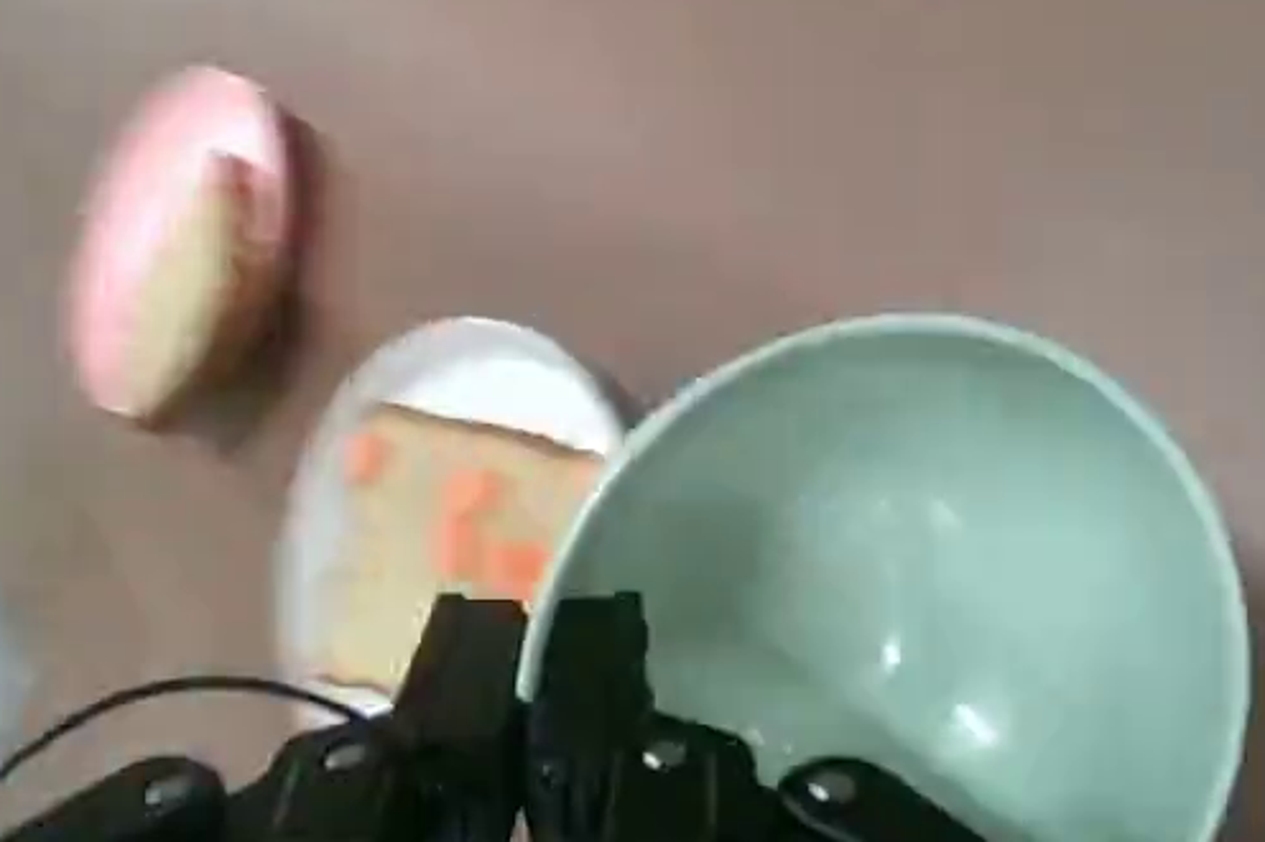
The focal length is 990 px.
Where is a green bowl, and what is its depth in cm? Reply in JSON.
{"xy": [914, 542], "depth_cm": 17.0}
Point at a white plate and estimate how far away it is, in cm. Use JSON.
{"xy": [467, 368], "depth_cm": 39.7}
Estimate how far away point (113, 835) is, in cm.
9.2
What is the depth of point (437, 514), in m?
0.369
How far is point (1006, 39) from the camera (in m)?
0.298
